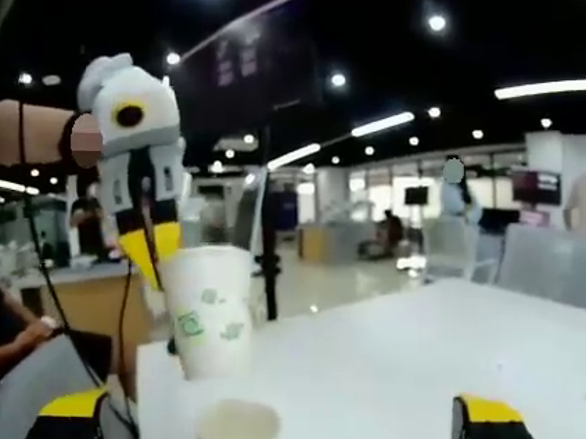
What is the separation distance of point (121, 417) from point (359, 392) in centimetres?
36.3

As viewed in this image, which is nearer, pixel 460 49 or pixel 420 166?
pixel 460 49

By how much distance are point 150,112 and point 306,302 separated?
3411mm

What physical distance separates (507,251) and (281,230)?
5.51 m

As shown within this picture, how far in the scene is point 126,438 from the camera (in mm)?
256

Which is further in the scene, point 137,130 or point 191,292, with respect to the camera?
point 137,130

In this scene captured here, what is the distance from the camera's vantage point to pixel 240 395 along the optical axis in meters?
0.40

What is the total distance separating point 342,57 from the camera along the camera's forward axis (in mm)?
3110

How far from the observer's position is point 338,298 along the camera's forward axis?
3529mm

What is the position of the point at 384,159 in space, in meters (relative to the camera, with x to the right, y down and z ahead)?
(2.055, -1.394, 6.366)

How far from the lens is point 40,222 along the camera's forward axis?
4.67 meters

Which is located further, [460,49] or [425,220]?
[460,49]

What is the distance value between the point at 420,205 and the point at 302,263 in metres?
2.61

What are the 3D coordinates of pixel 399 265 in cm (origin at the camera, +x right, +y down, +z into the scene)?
(196.2, 78.6, 510.2)

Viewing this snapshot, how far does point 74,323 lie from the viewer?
147.1 cm

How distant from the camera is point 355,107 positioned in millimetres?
4576

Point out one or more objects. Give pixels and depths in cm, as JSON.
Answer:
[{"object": "white table", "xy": [513, 348], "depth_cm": 46.3}]

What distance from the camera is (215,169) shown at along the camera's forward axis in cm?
602.0
